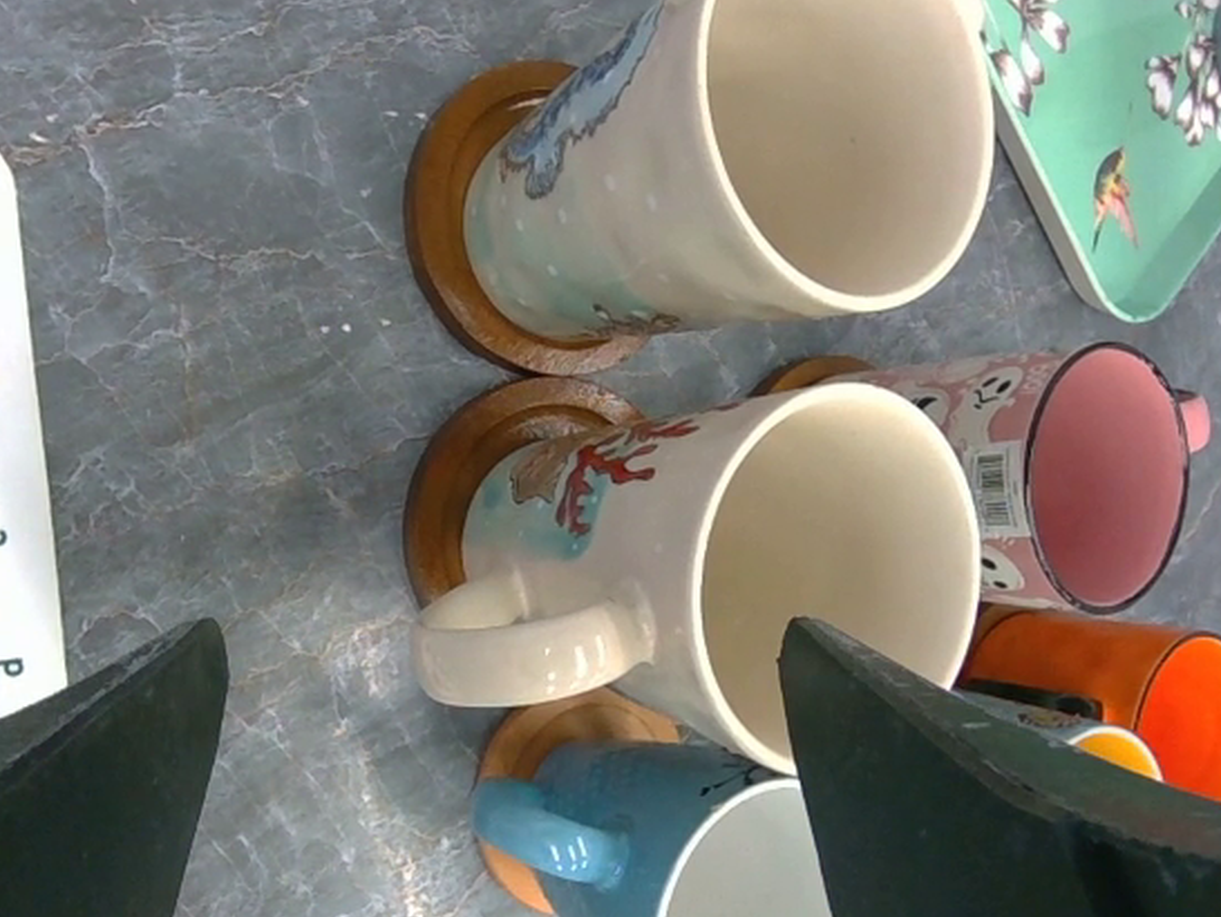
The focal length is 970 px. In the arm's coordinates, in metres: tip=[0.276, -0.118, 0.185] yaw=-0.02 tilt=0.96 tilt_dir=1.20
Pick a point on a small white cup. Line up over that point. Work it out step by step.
Small white cup: at (667, 535)
Spot straight below the gripper: (259, 577)
Gap right in the picture ≈ 0.061 m
Gap up in the picture ≈ 0.015 m
Picture right, in the arm's axes = (cos(yaw), sin(yaw)) = (cos(-0.02), sin(-0.02)) = (1.000, -0.020)
Picture up, in the arm's axes = (-sin(yaw), cos(yaw)) = (0.020, 1.000)
Move = gap right · picture right + gap up · picture up = 0.061 · (1.000, -0.020) + 0.015 · (0.020, 1.000) = (0.061, 0.014) m
New position = tip + move = (0.276, -0.118) + (0.061, 0.014) = (0.337, -0.104) m
Length of the move = √(0.061² + 0.014²) = 0.063 m
Lined up before the move (within 0.02 m)? 0.063 ≥ 0.02, so no
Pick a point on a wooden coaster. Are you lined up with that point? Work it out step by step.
Wooden coaster: at (502, 95)
Spot straight below the gripper: (259, 577)
Gap right in the picture ≈ 0.079 m
Gap up in the picture ≈ 0.162 m
Picture right, in the arm's axes = (cos(yaw), sin(yaw)) = (cos(-0.02), sin(-0.02)) = (1.000, -0.020)
Picture up, in the arm's axes = (-sin(yaw), cos(yaw)) = (0.020, 1.000)
Move = gap right · picture right + gap up · picture up = 0.079 · (1.000, -0.020) + 0.162 · (0.020, 1.000) = (0.082, 0.160) m
New position = tip + move = (0.276, -0.118) + (0.082, 0.160) = (0.358, 0.042) m
Length of the move = √(0.082² + 0.160²) = 0.180 m
Lined up (within 0.02 m)? 0.180 ≥ 0.02, so no
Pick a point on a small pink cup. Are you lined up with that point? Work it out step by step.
Small pink cup: at (1061, 423)
Spot straight below the gripper: (259, 577)
Gap right in the picture ≈ 0.219 m
Gap up in the picture ≈ 0.047 m
Picture right, in the arm's axes = (cos(yaw), sin(yaw)) = (cos(-0.02), sin(-0.02)) = (1.000, -0.020)
Picture up, in the arm's axes = (-sin(yaw), cos(yaw)) = (0.020, 1.000)
Move = gap right · picture right + gap up · picture up = 0.219 · (1.000, -0.020) + 0.047 · (0.020, 1.000) = (0.220, 0.043) m
New position = tip + move = (0.276, -0.118) + (0.220, 0.043) = (0.496, -0.075) m
Length of the move = √(0.220² + 0.043²) = 0.224 m
Lined up (within 0.02 m)? 0.224 ≥ 0.02, so no
